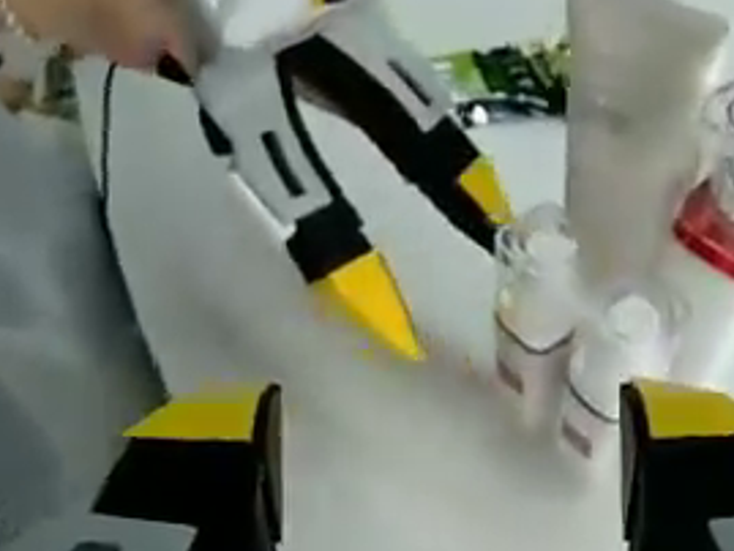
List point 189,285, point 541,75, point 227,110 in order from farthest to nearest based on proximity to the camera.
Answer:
1. point 541,75
2. point 189,285
3. point 227,110

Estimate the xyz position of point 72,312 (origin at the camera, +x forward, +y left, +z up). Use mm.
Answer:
(361, 200, -35)

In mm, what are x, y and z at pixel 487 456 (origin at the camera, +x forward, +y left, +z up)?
(258, -52, -87)

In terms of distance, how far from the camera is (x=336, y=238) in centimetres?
20.9

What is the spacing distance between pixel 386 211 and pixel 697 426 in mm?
302

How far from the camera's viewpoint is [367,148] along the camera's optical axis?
1.380 ft

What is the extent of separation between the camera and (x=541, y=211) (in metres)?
0.188

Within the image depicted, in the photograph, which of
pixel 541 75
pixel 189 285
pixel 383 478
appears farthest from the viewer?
pixel 541 75

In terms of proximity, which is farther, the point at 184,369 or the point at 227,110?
the point at 184,369

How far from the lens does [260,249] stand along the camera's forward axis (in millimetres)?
371

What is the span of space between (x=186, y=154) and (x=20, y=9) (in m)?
0.243

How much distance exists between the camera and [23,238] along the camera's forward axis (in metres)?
0.357

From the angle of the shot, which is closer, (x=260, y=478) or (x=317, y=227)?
(x=260, y=478)

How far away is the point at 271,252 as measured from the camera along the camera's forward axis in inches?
14.48

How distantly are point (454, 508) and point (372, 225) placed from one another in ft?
0.621

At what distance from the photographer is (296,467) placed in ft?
0.888

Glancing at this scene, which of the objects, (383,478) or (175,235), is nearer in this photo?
(383,478)

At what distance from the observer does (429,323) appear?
31.3 centimetres

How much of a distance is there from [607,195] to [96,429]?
30.4cm

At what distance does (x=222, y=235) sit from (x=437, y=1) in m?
0.372

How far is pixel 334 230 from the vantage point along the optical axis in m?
0.209

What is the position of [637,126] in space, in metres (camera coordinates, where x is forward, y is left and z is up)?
(0.171, -0.089, 0.047)

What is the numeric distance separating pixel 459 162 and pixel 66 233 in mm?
315
